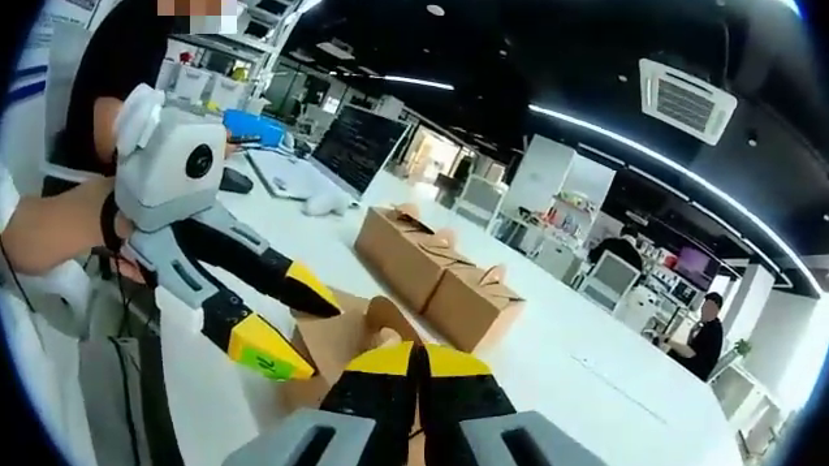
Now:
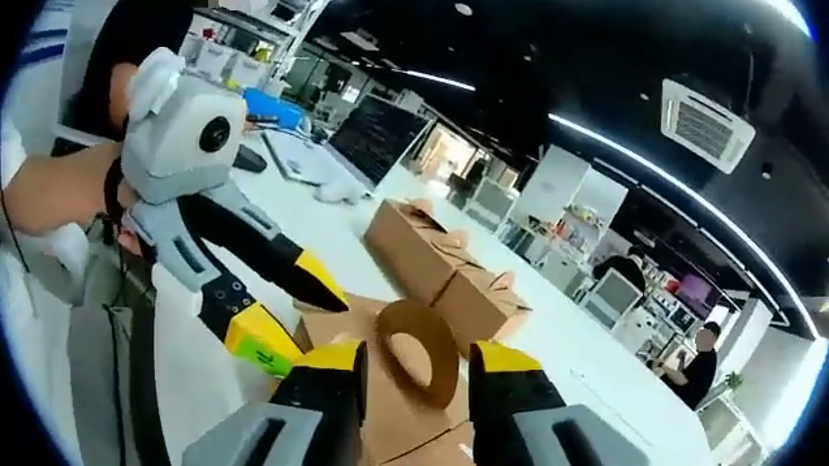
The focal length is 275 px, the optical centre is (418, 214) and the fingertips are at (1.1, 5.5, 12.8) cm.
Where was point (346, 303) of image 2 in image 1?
[339, 308]
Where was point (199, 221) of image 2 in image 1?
[194, 244]
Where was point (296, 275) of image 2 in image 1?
[288, 285]
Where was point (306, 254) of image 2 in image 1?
[296, 265]
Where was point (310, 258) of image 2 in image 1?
[301, 269]
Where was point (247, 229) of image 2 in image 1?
[238, 247]
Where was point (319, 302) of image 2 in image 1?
[313, 309]
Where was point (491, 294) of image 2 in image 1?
[481, 289]
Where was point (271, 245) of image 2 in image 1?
[261, 259]
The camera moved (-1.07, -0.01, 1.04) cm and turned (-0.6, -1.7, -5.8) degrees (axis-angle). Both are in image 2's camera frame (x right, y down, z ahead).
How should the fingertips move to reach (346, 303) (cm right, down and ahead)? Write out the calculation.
Same point in image 1: (339, 308)
Lens distortion: small
Corrected for the turn = (339, 308) rotated by (0.6, 1.7, 5.8) degrees = (339, 296)
Disparity in x = 339 - 346 = -7 px, too small to triangulate
Depth ≈ 17.4 cm
Right of the camera ≈ -4.8 cm
Down from the camera ≈ 6.0 cm
Offset = (right, down, depth) - fingertips = (-4.8, 6.0, 17.4) - (1.1, 5.5, 12.8) = (-5.9, 0.5, 4.6) cm
Between the fingers? no
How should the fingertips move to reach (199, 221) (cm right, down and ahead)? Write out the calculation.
Same point in image 1: (194, 244)
Lens distortion: too large to triangulate
Depth ≈ 14.3 cm
Right of the camera ≈ -14.9 cm
Down from the camera ≈ 0.5 cm
Offset = (right, down, depth) - fingertips = (-14.9, 0.5, 14.3) - (1.1, 5.5, 12.8) = (-16.0, -5.0, 1.5) cm
Between the fingers? no
